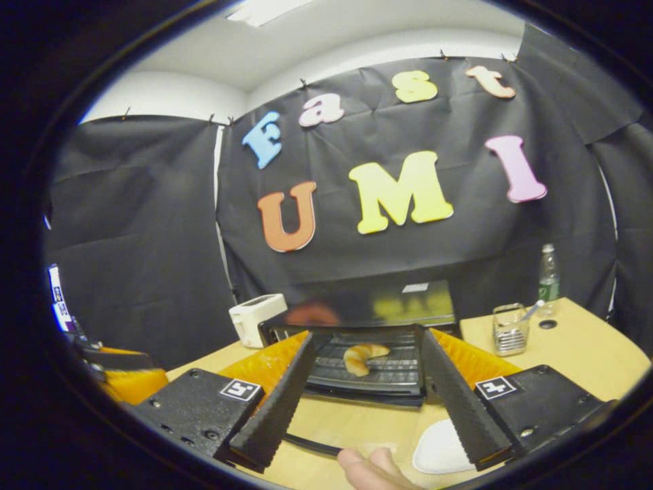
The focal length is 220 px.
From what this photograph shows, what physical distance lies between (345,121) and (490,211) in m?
0.75

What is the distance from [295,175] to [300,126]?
1.052ft

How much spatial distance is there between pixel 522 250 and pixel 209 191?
1427 millimetres

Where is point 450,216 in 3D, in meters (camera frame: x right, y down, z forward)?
(0.407, -0.113, 0.638)

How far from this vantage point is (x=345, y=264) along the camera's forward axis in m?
0.81

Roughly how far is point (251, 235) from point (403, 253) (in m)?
0.71

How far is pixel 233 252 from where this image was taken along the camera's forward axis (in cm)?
109.0

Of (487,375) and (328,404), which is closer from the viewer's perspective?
(487,375)

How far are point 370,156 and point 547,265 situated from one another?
757mm

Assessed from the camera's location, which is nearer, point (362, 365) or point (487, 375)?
point (487, 375)

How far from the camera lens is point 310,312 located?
36.2 cm

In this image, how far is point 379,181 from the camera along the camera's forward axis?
0.78m

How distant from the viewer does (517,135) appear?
477mm

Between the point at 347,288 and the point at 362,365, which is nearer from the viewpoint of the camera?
the point at 362,365

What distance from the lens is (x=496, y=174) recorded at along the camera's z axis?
0.55 meters

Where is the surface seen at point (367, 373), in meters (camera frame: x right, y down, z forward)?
(0.062, 0.259, 0.323)

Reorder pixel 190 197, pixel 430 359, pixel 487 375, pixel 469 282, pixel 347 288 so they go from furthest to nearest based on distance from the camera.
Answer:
pixel 190 197, pixel 347 288, pixel 469 282, pixel 430 359, pixel 487 375

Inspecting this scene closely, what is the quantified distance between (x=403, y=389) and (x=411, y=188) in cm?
70.1

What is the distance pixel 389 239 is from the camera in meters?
0.74

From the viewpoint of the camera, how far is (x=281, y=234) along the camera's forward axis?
0.94 metres

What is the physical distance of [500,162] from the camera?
53.6cm

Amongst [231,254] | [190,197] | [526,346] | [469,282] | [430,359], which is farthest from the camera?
[231,254]

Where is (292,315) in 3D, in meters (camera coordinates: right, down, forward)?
(-0.062, 0.136, 0.359)
